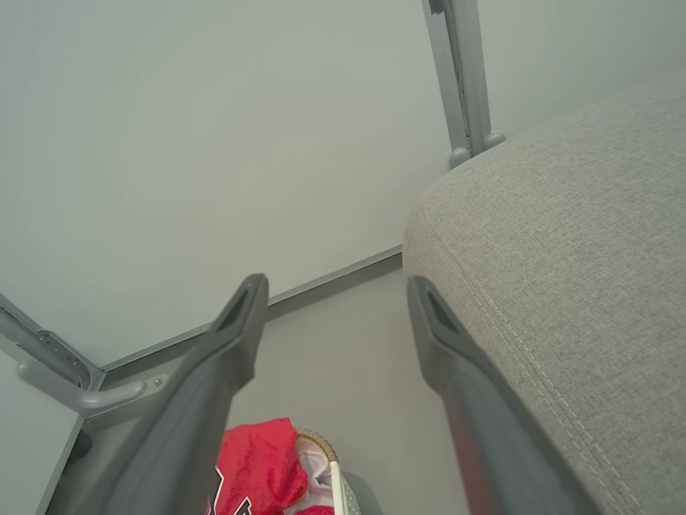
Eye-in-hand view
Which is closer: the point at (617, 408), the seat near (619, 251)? the point at (617, 408)
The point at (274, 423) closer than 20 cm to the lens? no
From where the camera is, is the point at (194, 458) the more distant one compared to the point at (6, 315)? no
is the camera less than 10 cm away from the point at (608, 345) no
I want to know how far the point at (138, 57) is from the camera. approximately 50.6 cm
